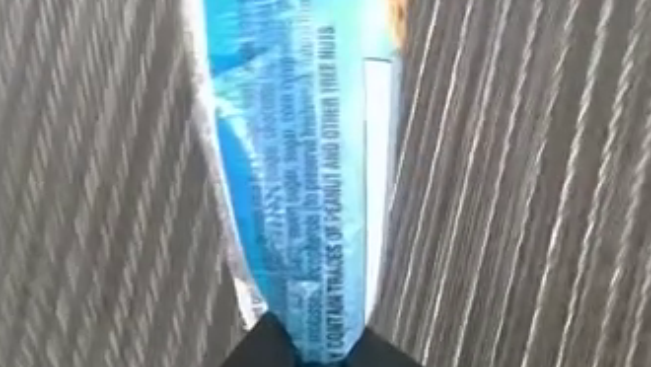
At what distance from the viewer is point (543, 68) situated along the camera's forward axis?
0.509 feet

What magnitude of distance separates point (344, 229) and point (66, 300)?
0.09 meters

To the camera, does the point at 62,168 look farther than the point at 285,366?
Yes

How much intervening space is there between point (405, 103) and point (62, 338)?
0.329 feet

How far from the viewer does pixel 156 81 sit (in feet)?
0.51

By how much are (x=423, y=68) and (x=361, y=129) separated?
0.07 metres

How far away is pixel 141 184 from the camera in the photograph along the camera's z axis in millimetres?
152

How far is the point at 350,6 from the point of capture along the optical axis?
8.9 cm

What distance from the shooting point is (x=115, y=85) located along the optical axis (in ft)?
0.51

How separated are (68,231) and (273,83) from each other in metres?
0.09

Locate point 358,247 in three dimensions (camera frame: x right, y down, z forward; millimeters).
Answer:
(4, 9, 89)

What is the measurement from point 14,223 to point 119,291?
32mm

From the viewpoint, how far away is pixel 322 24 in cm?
8.9

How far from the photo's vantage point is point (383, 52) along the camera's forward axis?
0.09 metres

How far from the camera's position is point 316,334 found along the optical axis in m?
0.09

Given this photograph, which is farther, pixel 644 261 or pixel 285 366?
pixel 644 261

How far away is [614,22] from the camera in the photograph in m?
0.16

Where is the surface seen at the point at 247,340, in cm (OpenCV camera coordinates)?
(-1.1, 2.3, 9.0)

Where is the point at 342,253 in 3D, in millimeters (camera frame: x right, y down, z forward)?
(2, 10, 89)

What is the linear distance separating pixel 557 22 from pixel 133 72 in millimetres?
100
